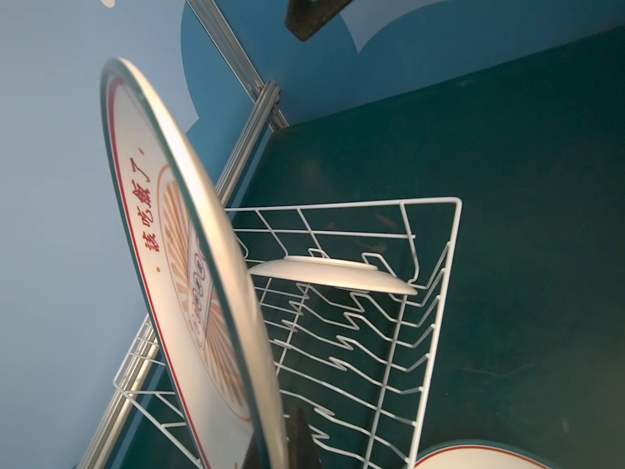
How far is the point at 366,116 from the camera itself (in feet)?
2.07

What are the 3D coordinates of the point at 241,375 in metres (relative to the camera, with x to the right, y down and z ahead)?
(-0.016, 0.029, 0.058)

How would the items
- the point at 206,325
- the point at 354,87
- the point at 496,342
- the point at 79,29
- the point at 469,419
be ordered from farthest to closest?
1. the point at 354,87
2. the point at 79,29
3. the point at 496,342
4. the point at 469,419
5. the point at 206,325

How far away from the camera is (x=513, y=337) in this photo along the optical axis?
0.32 m

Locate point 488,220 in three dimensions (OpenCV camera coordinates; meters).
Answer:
(0.224, -0.014, 0.398)

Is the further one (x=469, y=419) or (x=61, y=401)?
(x=61, y=401)

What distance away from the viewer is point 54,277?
1.248 feet

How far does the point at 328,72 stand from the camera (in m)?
0.67

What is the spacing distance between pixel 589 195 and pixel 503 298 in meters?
0.15

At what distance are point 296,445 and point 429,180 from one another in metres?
0.46

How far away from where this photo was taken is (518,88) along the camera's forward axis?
0.49 meters

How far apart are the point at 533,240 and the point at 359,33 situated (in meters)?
0.47

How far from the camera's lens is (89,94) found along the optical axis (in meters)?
0.43

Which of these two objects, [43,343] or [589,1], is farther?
[589,1]

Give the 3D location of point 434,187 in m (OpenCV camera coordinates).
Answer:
(0.182, -0.063, 0.461)

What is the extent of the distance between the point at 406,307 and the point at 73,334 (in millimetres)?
517

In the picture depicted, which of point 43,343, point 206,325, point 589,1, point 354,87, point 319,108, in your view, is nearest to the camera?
point 206,325

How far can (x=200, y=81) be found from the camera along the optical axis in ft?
2.00

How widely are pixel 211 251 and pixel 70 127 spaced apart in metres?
0.52

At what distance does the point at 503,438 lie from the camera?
27.7 cm

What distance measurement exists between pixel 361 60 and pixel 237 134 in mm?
314

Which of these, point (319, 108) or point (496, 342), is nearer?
point (496, 342)

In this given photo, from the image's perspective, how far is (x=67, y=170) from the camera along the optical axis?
0.40 m
